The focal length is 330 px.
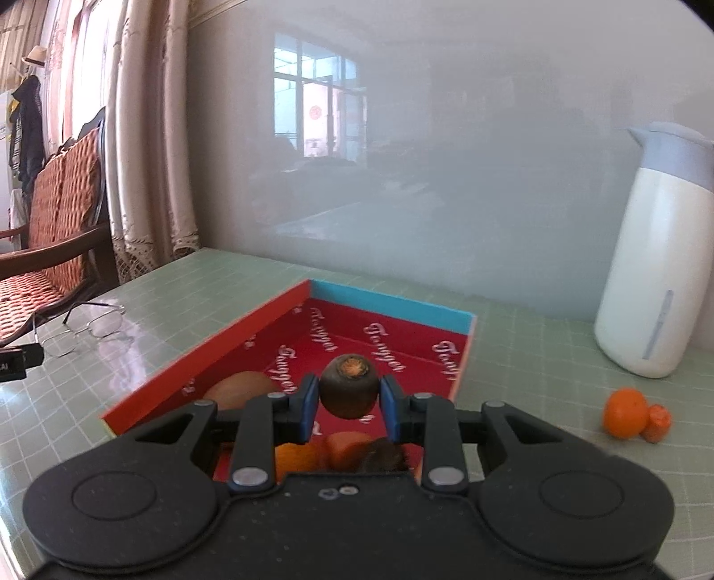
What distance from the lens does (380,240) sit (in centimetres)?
48.9

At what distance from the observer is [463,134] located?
372 mm

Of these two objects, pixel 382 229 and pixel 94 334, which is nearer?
pixel 94 334

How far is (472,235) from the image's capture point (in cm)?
41.9

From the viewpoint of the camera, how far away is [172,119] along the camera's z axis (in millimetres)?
512

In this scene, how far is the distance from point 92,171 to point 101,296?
17.96 inches

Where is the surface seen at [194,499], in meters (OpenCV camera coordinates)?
(-0.027, 0.035, 0.047)

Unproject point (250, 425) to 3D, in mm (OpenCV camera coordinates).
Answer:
(-24, 30, 76)

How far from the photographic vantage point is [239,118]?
0.525 m

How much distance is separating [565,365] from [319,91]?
49.7 cm

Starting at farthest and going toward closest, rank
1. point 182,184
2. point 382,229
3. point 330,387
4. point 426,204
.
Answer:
1. point 182,184
2. point 382,229
3. point 426,204
4. point 330,387

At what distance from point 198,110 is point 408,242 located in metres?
0.520

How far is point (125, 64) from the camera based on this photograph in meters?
0.416

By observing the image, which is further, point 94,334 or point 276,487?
point 94,334

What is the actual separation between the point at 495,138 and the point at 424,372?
0.987 feet

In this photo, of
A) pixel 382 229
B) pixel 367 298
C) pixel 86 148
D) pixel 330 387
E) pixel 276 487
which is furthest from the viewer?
pixel 86 148

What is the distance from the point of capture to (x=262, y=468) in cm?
6.0

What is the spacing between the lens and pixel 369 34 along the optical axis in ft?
1.198

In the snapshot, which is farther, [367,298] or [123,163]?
[123,163]

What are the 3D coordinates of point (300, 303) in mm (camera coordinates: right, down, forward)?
(-46, -1, 320)

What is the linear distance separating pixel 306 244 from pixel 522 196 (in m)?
0.350

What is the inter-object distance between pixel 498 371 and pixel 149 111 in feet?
2.442

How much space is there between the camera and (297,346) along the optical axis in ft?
1.042
